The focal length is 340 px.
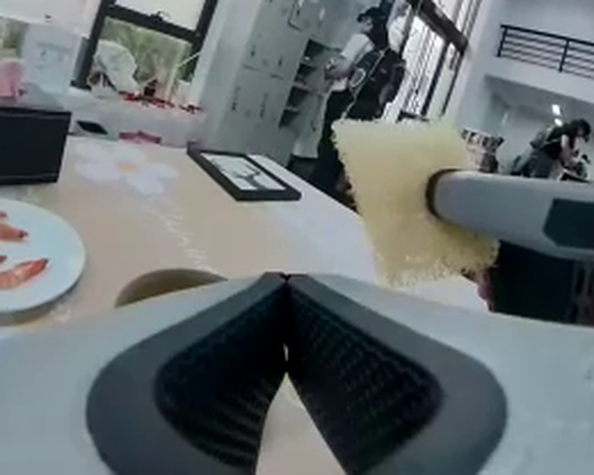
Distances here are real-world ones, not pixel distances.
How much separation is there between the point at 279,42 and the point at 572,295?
288.4cm

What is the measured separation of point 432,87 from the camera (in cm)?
432.5

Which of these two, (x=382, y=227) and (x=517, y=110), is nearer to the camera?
(x=382, y=227)

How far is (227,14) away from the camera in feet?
8.102

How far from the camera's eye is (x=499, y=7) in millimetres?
3688

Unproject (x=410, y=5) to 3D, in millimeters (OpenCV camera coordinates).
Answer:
(1499, -2803, 3556)

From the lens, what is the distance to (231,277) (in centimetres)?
39.0

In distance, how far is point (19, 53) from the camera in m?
1.895

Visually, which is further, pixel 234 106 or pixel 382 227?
pixel 234 106

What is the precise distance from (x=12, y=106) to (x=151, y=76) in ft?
9.496

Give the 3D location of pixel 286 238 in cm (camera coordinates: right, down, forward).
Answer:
(-1.5, 0.2, 52.0)

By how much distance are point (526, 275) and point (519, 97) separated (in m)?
5.348

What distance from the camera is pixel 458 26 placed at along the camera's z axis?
12.843 feet

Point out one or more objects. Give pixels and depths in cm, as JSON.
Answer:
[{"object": "sponge", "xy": [410, 199], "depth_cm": 16.4}]

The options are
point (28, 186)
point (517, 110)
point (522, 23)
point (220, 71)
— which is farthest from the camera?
point (517, 110)

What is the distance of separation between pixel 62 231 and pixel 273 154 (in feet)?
9.726

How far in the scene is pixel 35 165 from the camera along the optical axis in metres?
0.354

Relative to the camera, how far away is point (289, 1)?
233.7 centimetres
